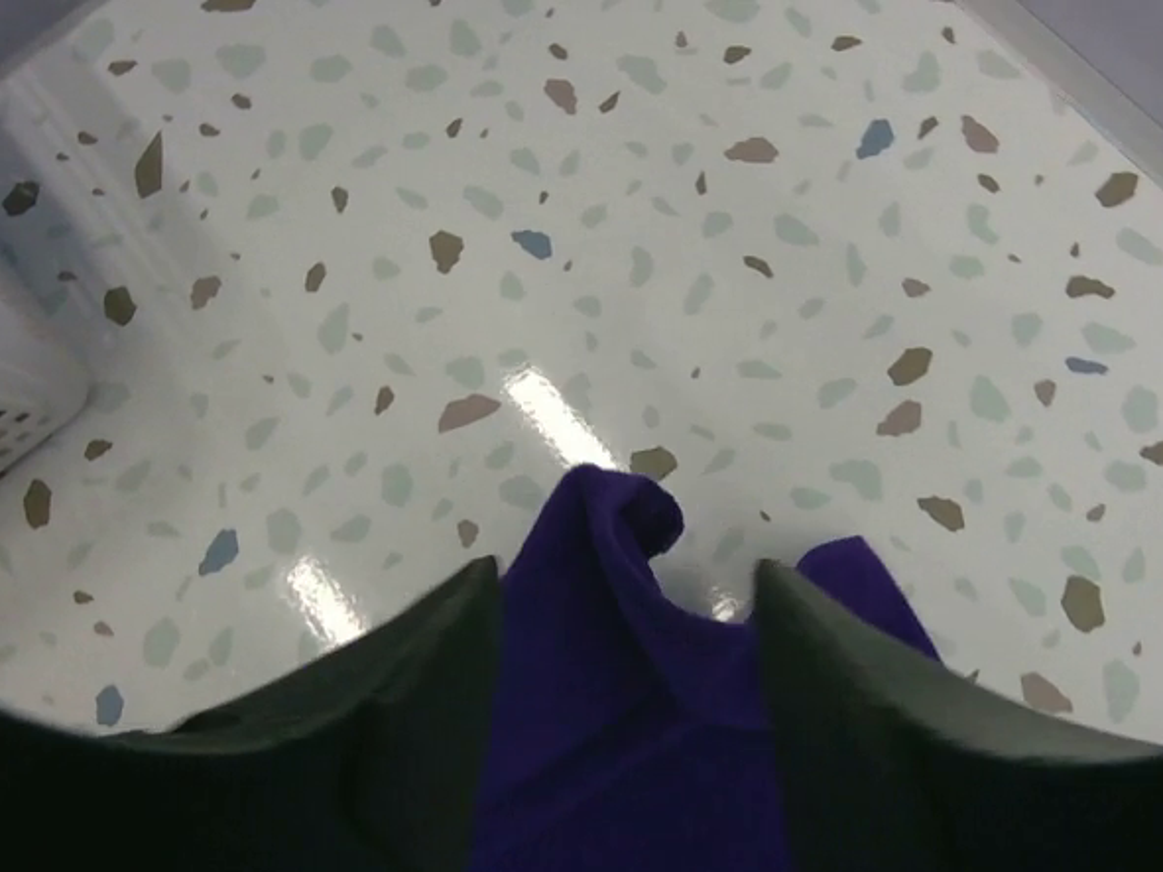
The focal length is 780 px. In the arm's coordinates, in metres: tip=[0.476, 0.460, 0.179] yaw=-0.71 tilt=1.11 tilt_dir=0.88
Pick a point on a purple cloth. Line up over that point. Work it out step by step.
Purple cloth: at (632, 827)
Spot straight below the gripper: (646, 624)
Offset right in the image ≈ -0.006 m
Offset up in the image ≈ -0.076 m
Image right, in the arm's axes = (cos(yaw), sin(yaw)) = (cos(-0.71), sin(-0.71)) = (0.758, -0.652)
Image up, in the arm's axes = (-sin(yaw), cos(yaw)) = (0.652, 0.758)
Move = offset right · image right + offset up · image up = -0.006 · (0.758, -0.652) + (-0.076) · (0.652, 0.758) = (-0.054, -0.054) m
New position = tip + move = (0.476, 0.460) + (-0.054, -0.054) = (0.422, 0.406) m
Distance to move = √((-0.054)² + (-0.054)²) = 0.076 m
Already lined up (within 0.02 m)? 0.076 ≥ 0.02, so no
